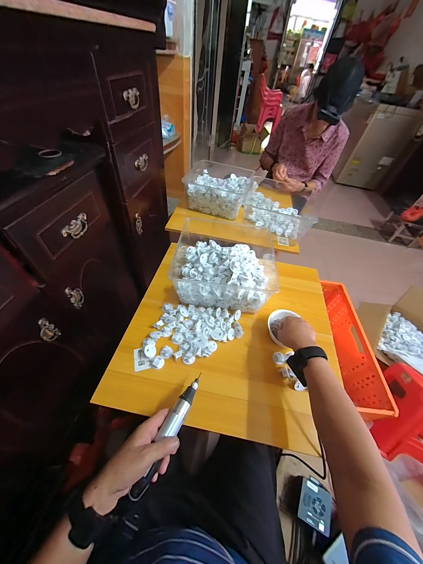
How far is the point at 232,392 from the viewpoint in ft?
1.649

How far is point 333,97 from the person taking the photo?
86.4 cm

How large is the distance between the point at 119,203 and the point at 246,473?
812mm

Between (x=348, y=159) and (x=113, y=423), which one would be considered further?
(x=348, y=159)

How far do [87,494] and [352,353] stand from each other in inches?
39.39

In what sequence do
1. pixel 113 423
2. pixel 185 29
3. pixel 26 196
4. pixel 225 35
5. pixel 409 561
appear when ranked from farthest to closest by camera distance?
pixel 225 35, pixel 185 29, pixel 113 423, pixel 26 196, pixel 409 561

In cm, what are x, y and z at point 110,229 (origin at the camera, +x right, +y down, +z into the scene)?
(-32.9, -17.1, 66.3)

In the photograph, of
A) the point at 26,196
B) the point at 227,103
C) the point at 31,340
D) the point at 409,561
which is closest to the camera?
the point at 409,561

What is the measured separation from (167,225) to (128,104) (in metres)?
0.424

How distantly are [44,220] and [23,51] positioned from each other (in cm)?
25.8

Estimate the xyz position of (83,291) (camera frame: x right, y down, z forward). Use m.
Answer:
(-0.391, 0.030, 0.622)

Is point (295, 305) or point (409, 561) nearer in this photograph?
point (409, 561)

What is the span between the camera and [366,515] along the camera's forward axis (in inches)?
9.87

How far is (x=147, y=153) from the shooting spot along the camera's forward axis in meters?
0.723

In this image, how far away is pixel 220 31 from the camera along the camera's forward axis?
1571mm

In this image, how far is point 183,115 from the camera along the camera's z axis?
1.379 m

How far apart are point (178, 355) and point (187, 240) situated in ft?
1.323

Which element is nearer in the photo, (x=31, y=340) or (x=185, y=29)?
(x=31, y=340)

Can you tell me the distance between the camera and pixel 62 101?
385 millimetres

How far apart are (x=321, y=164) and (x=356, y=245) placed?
88.0 cm

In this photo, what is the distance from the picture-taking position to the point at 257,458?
1.602 ft

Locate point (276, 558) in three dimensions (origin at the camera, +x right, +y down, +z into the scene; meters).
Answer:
(0.128, 0.545, 0.401)

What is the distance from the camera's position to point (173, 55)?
111.7cm
